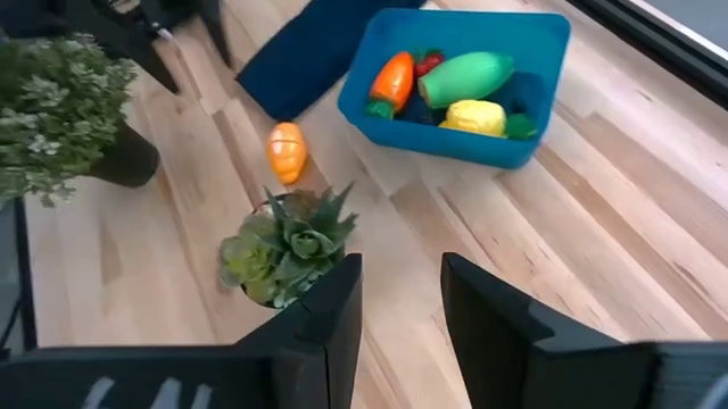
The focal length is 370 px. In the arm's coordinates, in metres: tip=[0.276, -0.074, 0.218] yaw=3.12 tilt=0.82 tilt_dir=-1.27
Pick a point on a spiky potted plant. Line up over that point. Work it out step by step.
Spiky potted plant: pixel (284, 249)
Where the gripper would land: (471, 331)
Offset right in the image ≈ -0.129 m
Offset up in the image ≈ 0.056 m
Image right, in the arm's axes = (cos(yaw), sin(yaw)) = (cos(3.12), sin(3.12)) = (-1.000, 0.022)
Image up, in the arm's axes = (-sin(yaw), cos(yaw)) = (-0.022, -1.000)
Move = offset right × image right + offset up × image up = -0.129 × (-1.000, 0.022) + 0.056 × (-0.022, -1.000) = (0.128, -0.059) m
Target = tip + move = (0.276, -0.074) + (0.128, -0.059) = (0.404, -0.133) m
Length of the move = √(0.128² + (-0.059)²) = 0.141 m
Lined up already (within 0.02 m)? 0.141 ≥ 0.02, so no
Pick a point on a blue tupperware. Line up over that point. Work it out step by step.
Blue tupperware: pixel (521, 34)
Where the gripper would land: (471, 331)
Offset right in the image ≈ 0.075 m
Offset up in the image ≈ 0.252 m
Image right, in the arm's axes = (cos(yaw), sin(yaw)) = (cos(3.12), sin(3.12)) = (-1.000, 0.022)
Image up, in the arm's axes = (-sin(yaw), cos(yaw)) = (-0.022, -1.000)
Move = offset right × image right + offset up × image up = 0.075 × (-1.000, 0.022) + 0.252 × (-0.022, -1.000) = (-0.081, -0.250) m
Target = tip + move = (0.276, -0.074) + (-0.081, -0.250) = (0.195, -0.324) m
Length of the move = √((-0.081)² + (-0.250)²) = 0.263 m
Lined up already (within 0.02 m)? 0.263 ≥ 0.02, so no
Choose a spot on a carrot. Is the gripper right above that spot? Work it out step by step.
Carrot: pixel (388, 94)
Where the gripper would land: (471, 331)
Offset right in the image ≈ -0.056 m
Offset up in the image ≈ 0.224 m
Image right, in the arm's axes = (cos(yaw), sin(yaw)) = (cos(3.12), sin(3.12)) = (-1.000, 0.022)
Image up, in the arm's axes = (-sin(yaw), cos(yaw)) = (-0.022, -1.000)
Move = offset right × image right + offset up × image up = -0.056 × (-1.000, 0.022) + 0.224 × (-0.022, -1.000) = (0.051, -0.225) m
Target = tip + move = (0.276, -0.074) + (0.051, -0.225) = (0.327, -0.299) m
Length of the move = √(0.051² + (-0.225)²) = 0.231 m
Lined up (within 0.02 m)? 0.231 ≥ 0.02, so no
